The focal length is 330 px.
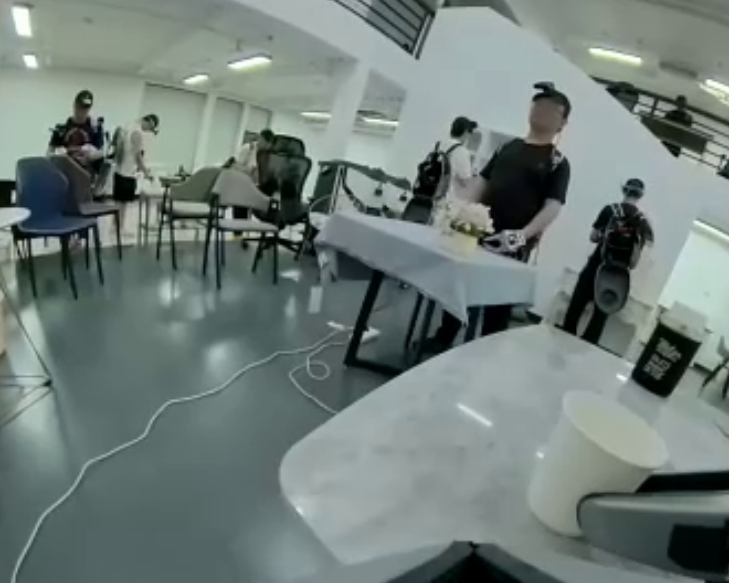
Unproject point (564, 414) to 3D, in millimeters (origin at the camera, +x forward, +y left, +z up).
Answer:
(151, -107, -65)

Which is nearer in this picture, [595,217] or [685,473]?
[685,473]

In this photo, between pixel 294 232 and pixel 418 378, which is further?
pixel 294 232

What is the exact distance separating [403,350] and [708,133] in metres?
5.370

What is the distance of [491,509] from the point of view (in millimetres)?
160

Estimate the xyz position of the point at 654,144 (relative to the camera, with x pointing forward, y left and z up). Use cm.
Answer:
(254.6, -270.6, 170.4)

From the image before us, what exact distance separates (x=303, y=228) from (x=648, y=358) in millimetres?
3638

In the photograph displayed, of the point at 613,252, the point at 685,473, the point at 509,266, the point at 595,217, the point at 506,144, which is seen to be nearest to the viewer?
the point at 685,473

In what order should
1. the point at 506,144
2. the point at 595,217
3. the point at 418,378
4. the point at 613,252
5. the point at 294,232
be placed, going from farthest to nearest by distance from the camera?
the point at 294,232 > the point at 595,217 > the point at 613,252 > the point at 506,144 > the point at 418,378

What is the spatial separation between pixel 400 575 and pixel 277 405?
1.423m

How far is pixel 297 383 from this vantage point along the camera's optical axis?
60.96 inches

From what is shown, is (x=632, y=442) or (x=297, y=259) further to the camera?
(x=297, y=259)

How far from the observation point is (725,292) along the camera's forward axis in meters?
2.941

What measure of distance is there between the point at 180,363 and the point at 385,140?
4174 millimetres

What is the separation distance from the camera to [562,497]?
137mm

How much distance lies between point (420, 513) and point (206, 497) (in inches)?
40.91

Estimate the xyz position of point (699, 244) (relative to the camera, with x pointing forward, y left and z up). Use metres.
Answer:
(3.279, -4.507, 1.011)

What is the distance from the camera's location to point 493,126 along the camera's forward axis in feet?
11.532

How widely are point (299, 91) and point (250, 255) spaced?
2.551 metres

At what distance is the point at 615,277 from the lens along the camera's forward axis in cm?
232.9

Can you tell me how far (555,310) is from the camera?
294.3 cm

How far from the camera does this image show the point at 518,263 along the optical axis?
1445 millimetres

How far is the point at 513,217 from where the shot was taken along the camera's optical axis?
1.612m
